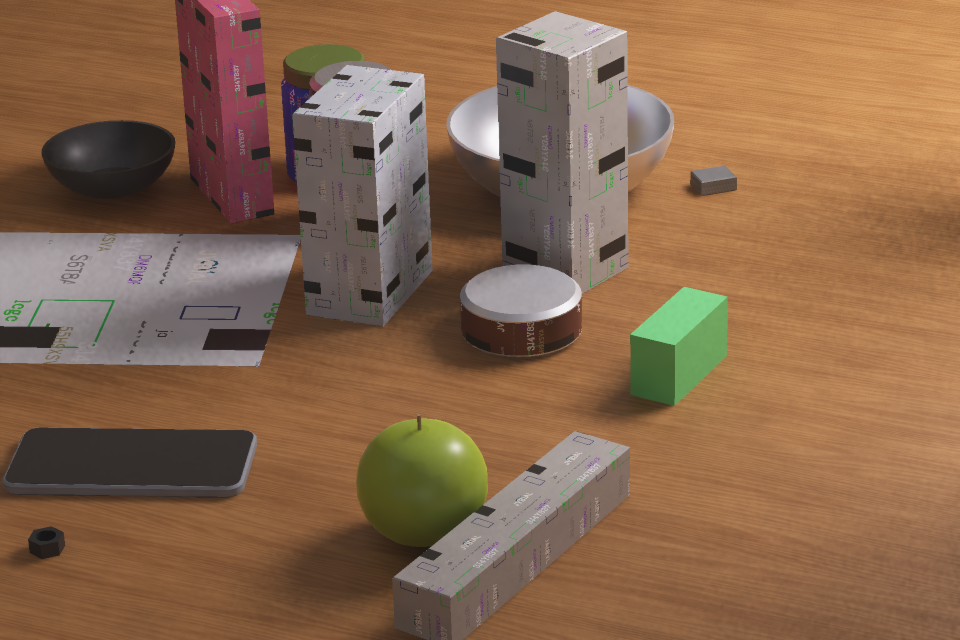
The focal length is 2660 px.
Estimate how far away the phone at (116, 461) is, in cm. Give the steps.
True span ~ 15.6 cm
Edges: (11, 460), (250, 464)
Apparent span = sqrt((250 - 11)**2 + (464 - 460)**2) = 239 px
Distance = focal length * true span / apparent span = 2660 * 15.6 / 239 = 173.6 cm
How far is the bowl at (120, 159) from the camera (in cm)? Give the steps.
True span ~ 10.7 cm
Edges: (43, 159), (171, 159)
Apparent span = 171 - 43 = 128 px
Distance = focal length * true span / apparent span = 2660 * 10.7 / 128 = 222.4 cm
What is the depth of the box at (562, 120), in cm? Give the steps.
True span ~ 18.5 cm
Edges: (560, 13), (565, 273)
Apparent span = sqrt((565 - 560)**2 + (273 - 13)**2) = 260 px
Distance = focal length * true span / apparent span = 2660 * 18.5 / 260 = 189.3 cm
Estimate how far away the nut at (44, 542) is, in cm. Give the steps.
True span ~ 2.2 cm
Edges: (29, 546), (64, 539)
Apparent span = sqrt((64 - 29)**2 + (546 - 539)**2) = 36 px
Distance = focal length * true span / apparent span = 2660 * 2.2 / 36 = 162.6 cm
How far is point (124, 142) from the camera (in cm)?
214.6
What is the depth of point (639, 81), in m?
2.277
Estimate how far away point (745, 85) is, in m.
2.262
